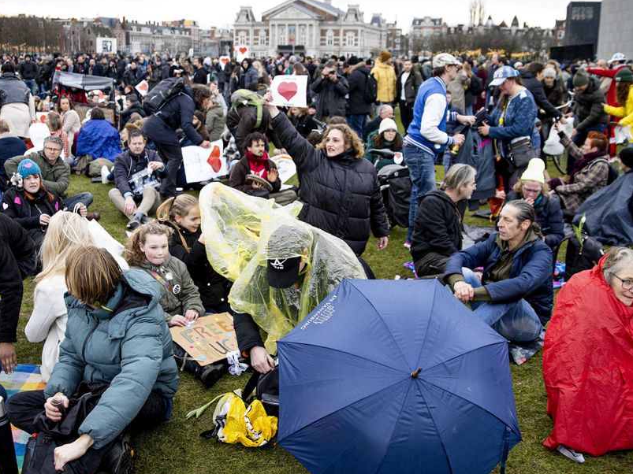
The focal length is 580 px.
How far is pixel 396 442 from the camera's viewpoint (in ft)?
8.70

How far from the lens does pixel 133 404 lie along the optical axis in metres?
3.14

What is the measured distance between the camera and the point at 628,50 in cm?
3690

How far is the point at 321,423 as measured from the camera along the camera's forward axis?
2771 millimetres

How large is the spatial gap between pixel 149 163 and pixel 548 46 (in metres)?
68.1

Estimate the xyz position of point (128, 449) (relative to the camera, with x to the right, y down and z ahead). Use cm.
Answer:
(-110, 124, 335)

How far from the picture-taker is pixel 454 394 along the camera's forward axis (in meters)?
2.77

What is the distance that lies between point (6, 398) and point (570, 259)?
558 centimetres

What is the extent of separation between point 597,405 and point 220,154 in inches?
267

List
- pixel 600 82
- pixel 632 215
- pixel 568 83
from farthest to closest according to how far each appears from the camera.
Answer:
pixel 568 83, pixel 600 82, pixel 632 215

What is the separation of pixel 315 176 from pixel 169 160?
12.9 ft

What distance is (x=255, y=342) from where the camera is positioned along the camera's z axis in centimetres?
386

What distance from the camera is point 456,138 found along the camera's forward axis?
745 centimetres

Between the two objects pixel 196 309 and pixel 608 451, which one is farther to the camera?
pixel 196 309

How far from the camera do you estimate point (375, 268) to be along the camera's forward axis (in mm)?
6933

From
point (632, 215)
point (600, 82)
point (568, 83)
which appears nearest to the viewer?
point (632, 215)

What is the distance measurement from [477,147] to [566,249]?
228 cm

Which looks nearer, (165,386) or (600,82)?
(165,386)

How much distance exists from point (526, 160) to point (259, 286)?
541 cm

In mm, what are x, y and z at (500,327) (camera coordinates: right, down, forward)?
(1530, 750, 4996)

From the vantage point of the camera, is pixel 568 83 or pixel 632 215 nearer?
pixel 632 215

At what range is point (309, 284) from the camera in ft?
12.5

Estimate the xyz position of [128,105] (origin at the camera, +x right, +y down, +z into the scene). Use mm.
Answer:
(-4841, -3386, 14427)
